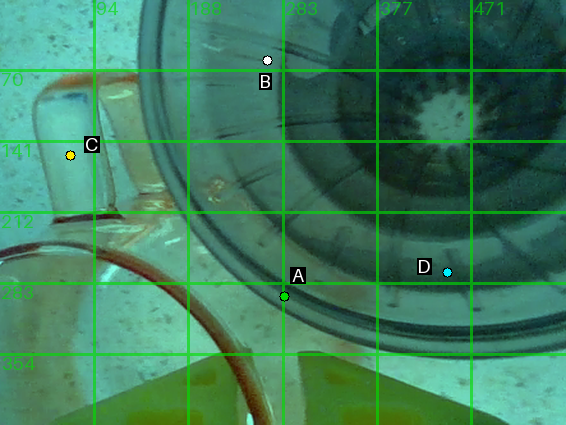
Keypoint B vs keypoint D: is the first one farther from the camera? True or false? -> True
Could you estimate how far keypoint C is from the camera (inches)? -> About 4 inches
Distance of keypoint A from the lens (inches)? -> About 3 inches
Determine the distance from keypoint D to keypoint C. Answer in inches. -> About 3 inches
